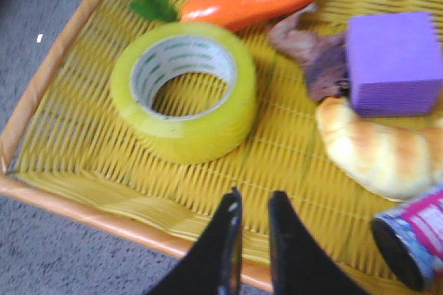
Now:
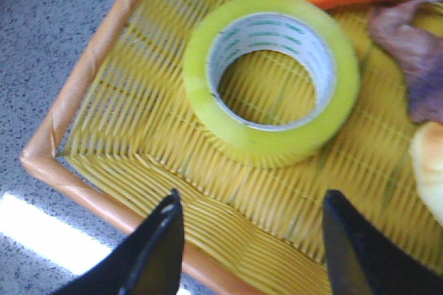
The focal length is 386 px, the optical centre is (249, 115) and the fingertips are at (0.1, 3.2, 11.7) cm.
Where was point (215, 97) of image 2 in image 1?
[140, 104]
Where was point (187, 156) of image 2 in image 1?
[129, 168]
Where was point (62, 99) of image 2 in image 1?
[10, 126]
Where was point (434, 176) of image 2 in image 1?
[332, 135]
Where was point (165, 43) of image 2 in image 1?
[100, 78]
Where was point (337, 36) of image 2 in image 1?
[235, 43]
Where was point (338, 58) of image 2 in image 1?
[237, 57]
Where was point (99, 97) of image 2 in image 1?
[43, 124]
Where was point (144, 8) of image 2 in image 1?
[77, 51]
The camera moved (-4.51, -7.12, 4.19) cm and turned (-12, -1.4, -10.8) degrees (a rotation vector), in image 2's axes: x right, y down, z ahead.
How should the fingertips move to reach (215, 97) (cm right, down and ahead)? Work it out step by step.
Match in image 1: (140, 104)
Lens distortion: small
With the camera's turn undone = (140, 104) rotated by (12, 1.4, 10.8) degrees = (158, 2)
Shift in y = 2 − 97 = -95 px
Pixels from centre = 2 − 115 = -113 px
Depth = (focal length × move down − pixels from centre × move ahead) ÷ shift = (386 × (-7.12) − (-113) × 4.19) ÷ (-95) = (-2748.32 − (-473.47)) ÷ (-95) = -2274.85 ÷ (-95) = 23.9 cm
Right of the camera = (x − centre x) × depth ÷ focal length = (215 − 249) × 23.9 ÷ 386 = -2.1 cm
Down from the camera = (y − centre y) × depth ÷ focal length = (97 − 115) × 23.9 ÷ 386 = -1.1 cm
Offset = (right, down, depth) − fingertips = (-2.1, -1.1, 23.9) − (0.1, 3.2, 11.7) = (-2.2, -4.3, 12.2) cm
Is that point where the fingertips would close? no
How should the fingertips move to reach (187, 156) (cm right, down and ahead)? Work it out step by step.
Match in image 1: (129, 168)
Lens distortion: small
With the camera's turn undone = (129, 168) rotated by (12, 1.4, 10.8) degrees = (139, 65)
Shift in y = 65 − 156 = -91 px
Pixels from centre = 65 − 115 = -50 px
Depth = (focal length × move down − pixels from centre × move ahead) ÷ shift = (386 × (-7.12) − (-50) × 4.19) ÷ (-91) = (-2748.32 − (-209.5)) ÷ (-91) = -2538.82 ÷ (-91) = 27.9 cm
Right of the camera = (x − centre x) × depth ÷ focal length = (187 − 249) × 27.9 ÷ 386 = -4.5 cm
Down from the camera = (y − centre y) × depth ÷ focal length = (156 − 115) × 27.9 ÷ 386 = 3.0 cm
Offset = (right, down, depth) − fingertips = (-4.5, 3.0, 27.9) − (0.1, 3.2, 11.7) = (-4.6, -0.2, 16.2) cm
Is that point where the fingertips would close? no
